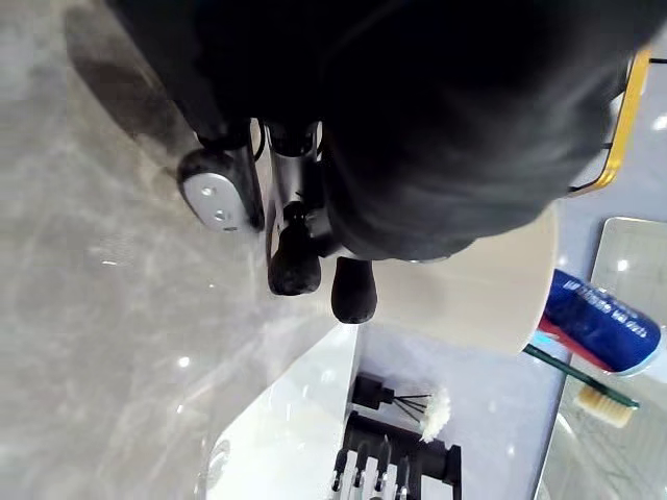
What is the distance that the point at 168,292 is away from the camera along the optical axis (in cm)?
8.2

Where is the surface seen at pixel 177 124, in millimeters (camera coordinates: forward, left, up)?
(76, 40, 34)

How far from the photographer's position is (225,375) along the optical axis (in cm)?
12.3

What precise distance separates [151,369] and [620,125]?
16.77 inches

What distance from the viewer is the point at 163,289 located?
0.08 m

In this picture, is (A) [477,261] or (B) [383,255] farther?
(A) [477,261]

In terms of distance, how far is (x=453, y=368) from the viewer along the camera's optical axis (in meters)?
0.48

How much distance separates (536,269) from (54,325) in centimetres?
14.3

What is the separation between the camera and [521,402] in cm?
45.5

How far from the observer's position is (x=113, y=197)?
62 millimetres

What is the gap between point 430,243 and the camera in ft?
0.21

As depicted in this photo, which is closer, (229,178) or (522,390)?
(229,178)

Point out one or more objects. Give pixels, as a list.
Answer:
- toothbrush [593, 392]

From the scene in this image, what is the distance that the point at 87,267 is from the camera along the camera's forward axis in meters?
0.06

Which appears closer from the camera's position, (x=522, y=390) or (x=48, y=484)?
(x=48, y=484)

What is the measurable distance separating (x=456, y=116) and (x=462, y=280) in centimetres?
9.9

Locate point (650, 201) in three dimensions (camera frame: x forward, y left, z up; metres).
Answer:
(0.389, -0.393, 0.080)

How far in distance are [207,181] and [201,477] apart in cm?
11.6
